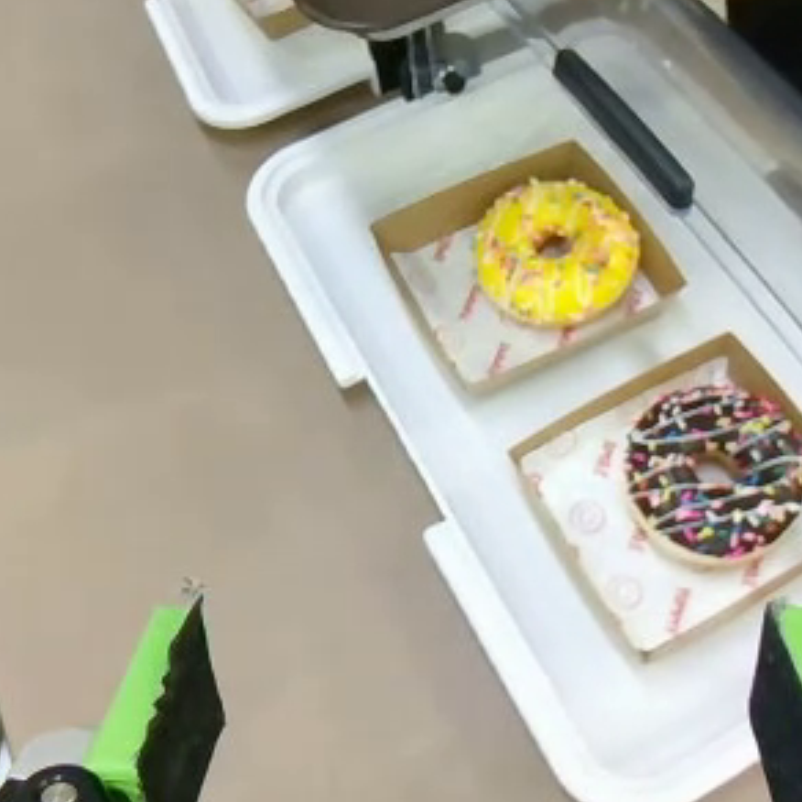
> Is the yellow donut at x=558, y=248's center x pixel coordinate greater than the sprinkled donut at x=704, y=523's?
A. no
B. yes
A. no
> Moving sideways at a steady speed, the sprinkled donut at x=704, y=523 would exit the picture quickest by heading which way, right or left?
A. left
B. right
B. right
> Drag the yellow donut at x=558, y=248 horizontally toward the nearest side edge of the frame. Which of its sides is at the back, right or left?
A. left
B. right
A. left
